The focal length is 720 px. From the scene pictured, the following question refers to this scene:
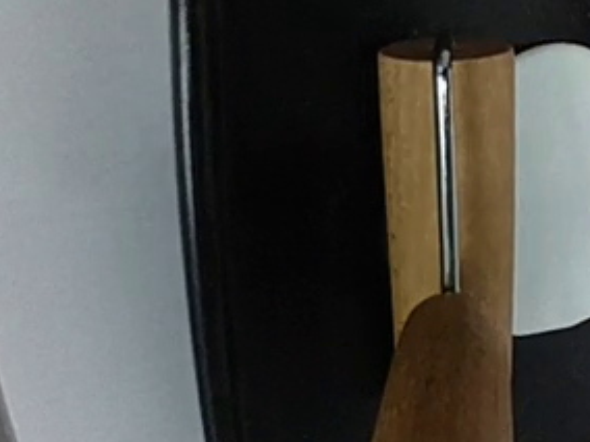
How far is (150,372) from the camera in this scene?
0.169 m

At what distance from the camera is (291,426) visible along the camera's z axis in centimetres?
18.9

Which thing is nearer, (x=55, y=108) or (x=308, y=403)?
(x=55, y=108)

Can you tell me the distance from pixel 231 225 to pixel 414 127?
48 millimetres

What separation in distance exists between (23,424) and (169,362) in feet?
0.128

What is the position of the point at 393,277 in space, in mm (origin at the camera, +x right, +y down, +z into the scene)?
(23, 13, 162)

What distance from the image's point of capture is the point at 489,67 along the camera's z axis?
14.2cm

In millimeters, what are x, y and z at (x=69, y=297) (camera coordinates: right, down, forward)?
(-51, 17, 155)

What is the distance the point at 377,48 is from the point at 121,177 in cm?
6.7

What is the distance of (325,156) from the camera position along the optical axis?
0.171m

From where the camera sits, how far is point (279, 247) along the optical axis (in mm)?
172

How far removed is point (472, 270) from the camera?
151 millimetres

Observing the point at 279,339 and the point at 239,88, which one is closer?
the point at 239,88

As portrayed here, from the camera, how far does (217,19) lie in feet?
0.490

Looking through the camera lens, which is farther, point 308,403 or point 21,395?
point 308,403

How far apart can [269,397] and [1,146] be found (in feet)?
0.302

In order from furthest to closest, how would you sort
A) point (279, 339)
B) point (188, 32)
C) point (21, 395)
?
point (279, 339), point (21, 395), point (188, 32)

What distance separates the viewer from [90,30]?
0.141m

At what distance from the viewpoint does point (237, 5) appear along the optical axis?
0.151 metres

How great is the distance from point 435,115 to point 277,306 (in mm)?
63

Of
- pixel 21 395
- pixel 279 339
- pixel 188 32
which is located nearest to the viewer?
pixel 188 32

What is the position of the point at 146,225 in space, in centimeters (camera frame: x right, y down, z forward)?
(-3.3, 0.1, 15.9)

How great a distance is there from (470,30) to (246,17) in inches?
2.41
